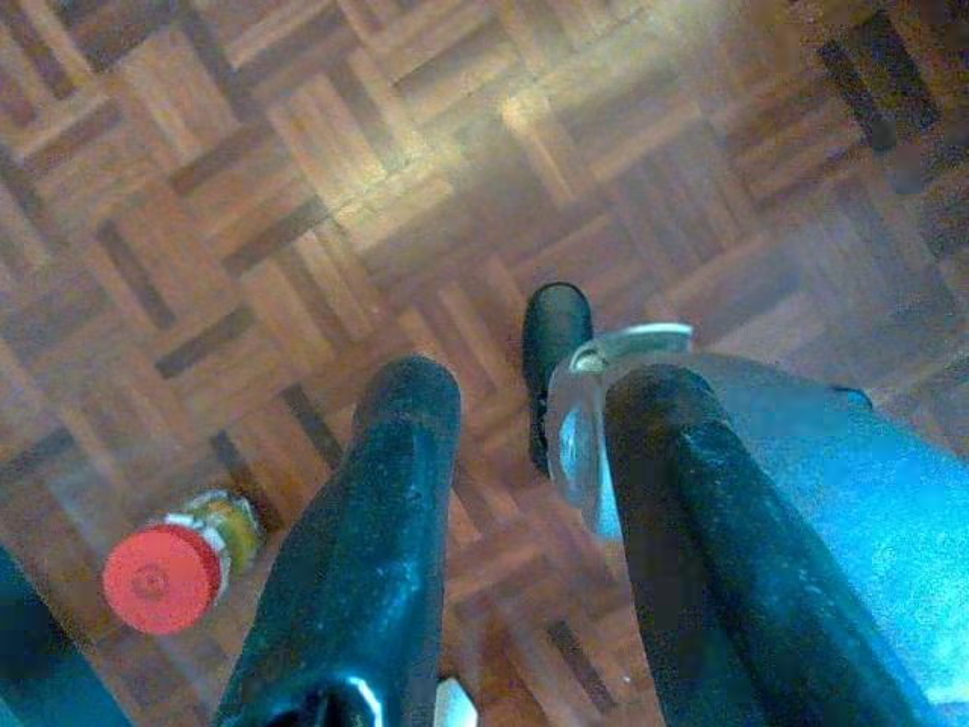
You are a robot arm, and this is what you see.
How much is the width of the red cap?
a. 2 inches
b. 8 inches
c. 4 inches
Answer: c. 4 inches
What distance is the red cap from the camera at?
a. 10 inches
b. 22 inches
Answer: b. 22 inches
